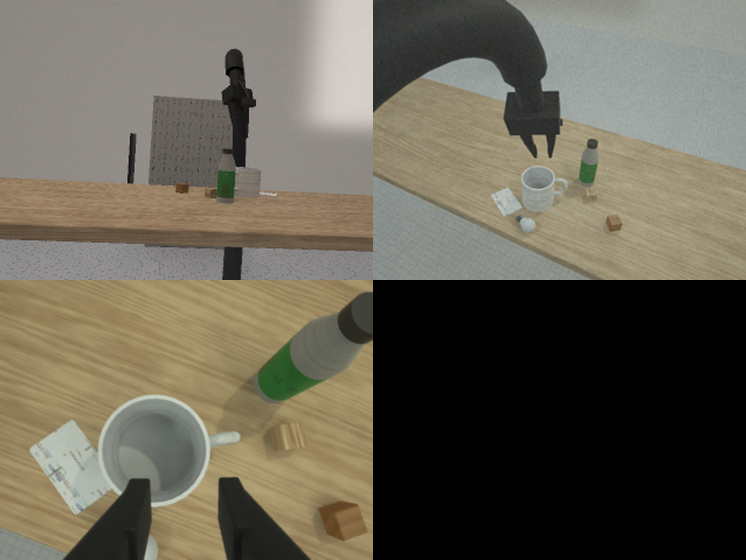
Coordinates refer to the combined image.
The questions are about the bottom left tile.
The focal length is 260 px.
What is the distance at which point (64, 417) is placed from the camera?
0.28 metres

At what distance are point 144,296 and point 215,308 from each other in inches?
3.48

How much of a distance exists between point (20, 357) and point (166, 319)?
0.559 feet

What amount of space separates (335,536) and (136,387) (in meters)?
0.27

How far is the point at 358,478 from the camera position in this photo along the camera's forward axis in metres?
0.31

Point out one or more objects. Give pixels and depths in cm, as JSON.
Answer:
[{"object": "cube", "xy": [343, 520], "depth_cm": 26.7}, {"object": "card", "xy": [71, 466], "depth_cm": 27.6}, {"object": "mug", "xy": [157, 447], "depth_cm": 28.5}, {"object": "bottle", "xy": [317, 352], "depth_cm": 19.8}]

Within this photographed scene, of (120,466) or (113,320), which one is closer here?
(120,466)

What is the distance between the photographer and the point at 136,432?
285 millimetres

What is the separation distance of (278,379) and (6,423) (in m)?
0.28

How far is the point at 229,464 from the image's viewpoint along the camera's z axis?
0.29m

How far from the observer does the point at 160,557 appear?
27.1 centimetres

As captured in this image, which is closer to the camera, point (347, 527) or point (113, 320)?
point (347, 527)

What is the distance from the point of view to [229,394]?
30.8 centimetres

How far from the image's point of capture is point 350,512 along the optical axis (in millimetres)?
269

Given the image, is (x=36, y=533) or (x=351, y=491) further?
(x=351, y=491)

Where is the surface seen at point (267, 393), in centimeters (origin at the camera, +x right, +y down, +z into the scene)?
(9.0, -3.0, 29.0)

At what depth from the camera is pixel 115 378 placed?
0.974ft

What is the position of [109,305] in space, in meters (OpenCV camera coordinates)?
(-0.091, -0.137, 0.311)
